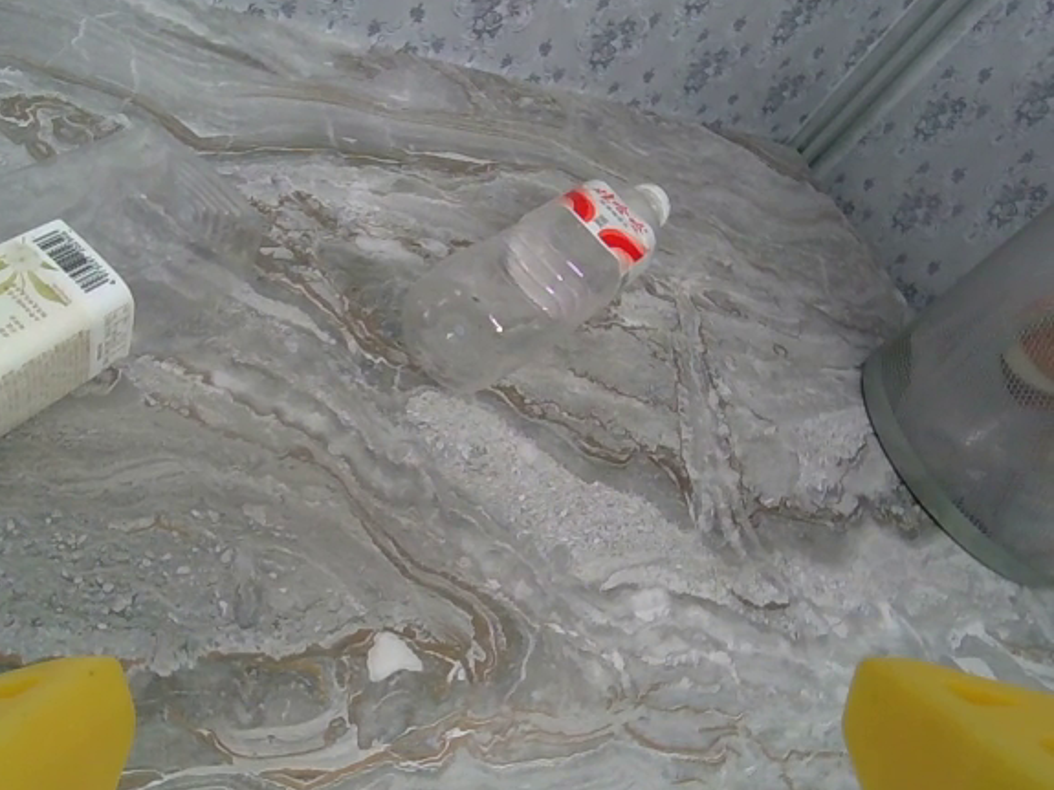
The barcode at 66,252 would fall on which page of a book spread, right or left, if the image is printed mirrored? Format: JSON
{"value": "right"}

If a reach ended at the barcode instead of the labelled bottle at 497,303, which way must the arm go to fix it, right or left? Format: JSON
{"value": "right"}

